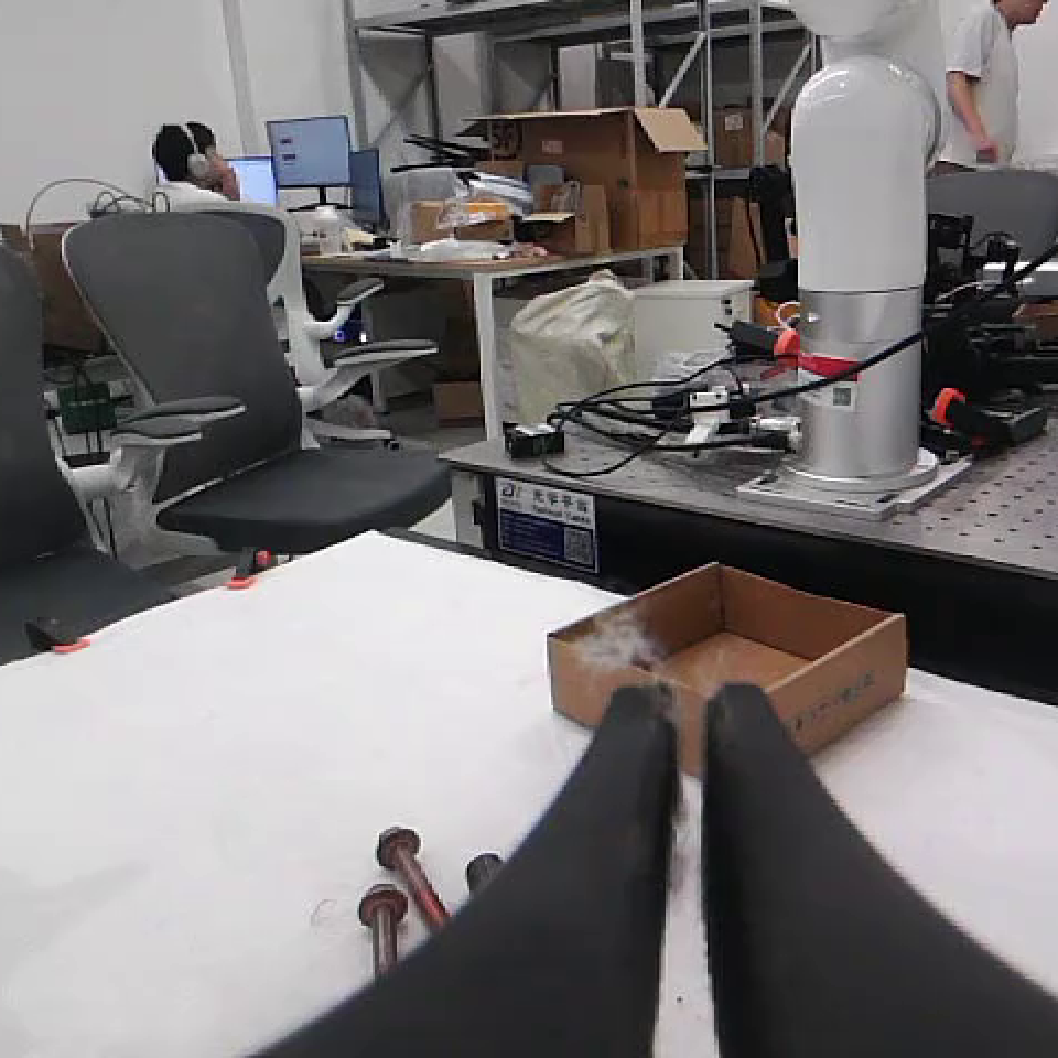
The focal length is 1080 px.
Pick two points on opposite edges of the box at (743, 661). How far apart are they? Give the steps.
True span ≈ 21.0 cm
Edge pixels: (554, 695), (906, 633)
Span in the image = √((906 − 554)² + (695 − 633)²) = 357 px
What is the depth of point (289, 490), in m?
2.128
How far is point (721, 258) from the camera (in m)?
4.688
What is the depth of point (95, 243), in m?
2.023
